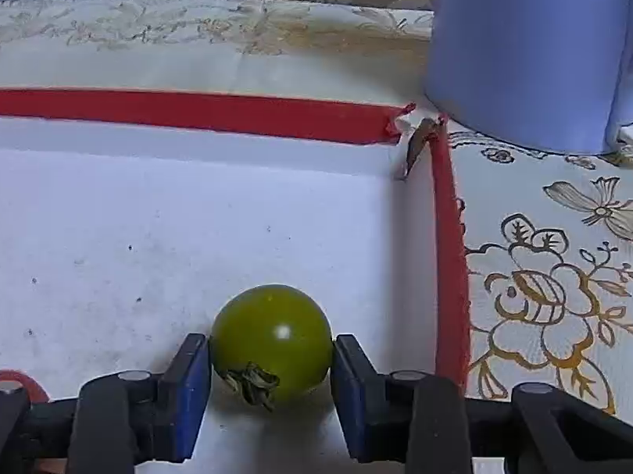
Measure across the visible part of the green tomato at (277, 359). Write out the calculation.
Real span ≈ 2.8 cm
Opposite edges: (245, 290), (295, 398)
Apparent span = √((295 - 245)² + (398 - 290)²) = 119 px
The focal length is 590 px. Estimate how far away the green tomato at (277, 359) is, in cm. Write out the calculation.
Distance = focal length · real span / apparent span = 590 · 2.8 / 119 = 13.9 cm
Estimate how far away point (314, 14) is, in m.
0.518
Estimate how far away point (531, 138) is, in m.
0.304
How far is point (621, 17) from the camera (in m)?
0.259
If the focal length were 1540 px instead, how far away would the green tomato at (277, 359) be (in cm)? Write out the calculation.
Distance = focal length · real span / apparent span = 1540 · 2.8 / 119 = 36.2 cm
